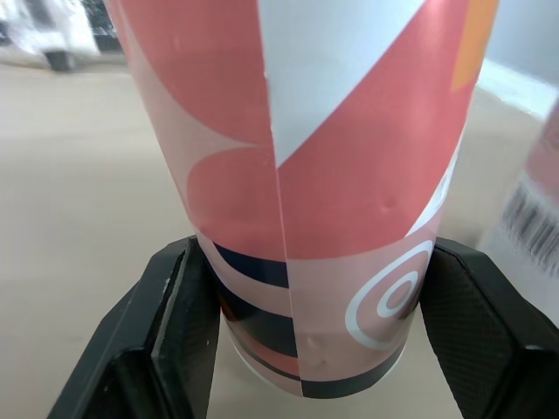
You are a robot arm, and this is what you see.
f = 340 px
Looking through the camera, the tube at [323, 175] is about 0.053 m away.
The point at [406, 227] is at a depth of 0.061 m.
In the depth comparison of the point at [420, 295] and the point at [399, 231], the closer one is the point at [399, 231].
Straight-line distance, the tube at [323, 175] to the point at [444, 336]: 0.052 m.
